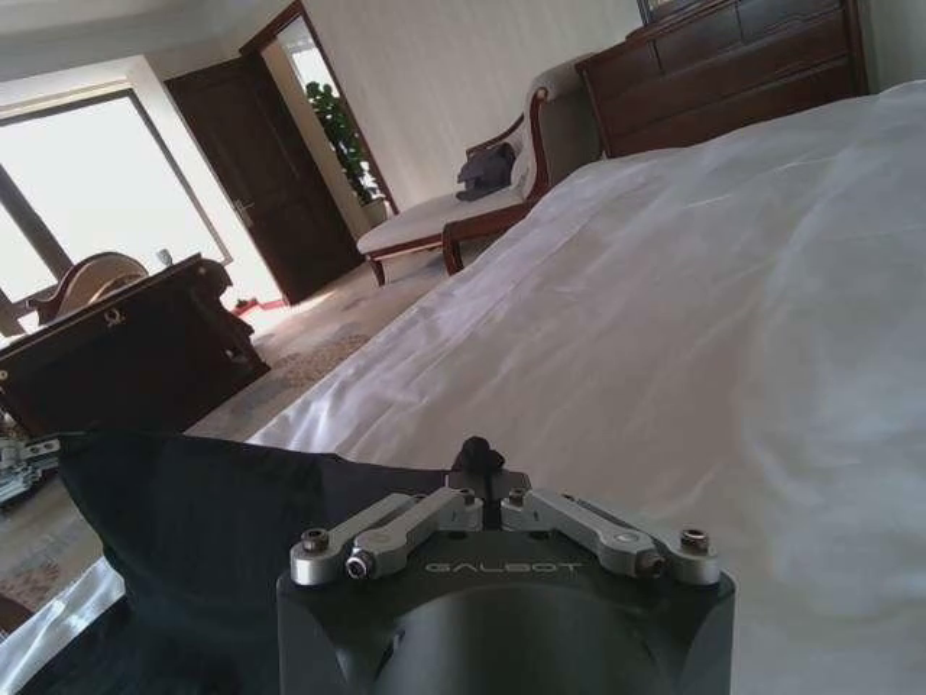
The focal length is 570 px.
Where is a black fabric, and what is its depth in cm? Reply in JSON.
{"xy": [486, 170], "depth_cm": 338.4}
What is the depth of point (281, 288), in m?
4.981
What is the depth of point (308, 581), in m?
0.119
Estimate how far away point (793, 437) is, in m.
0.409
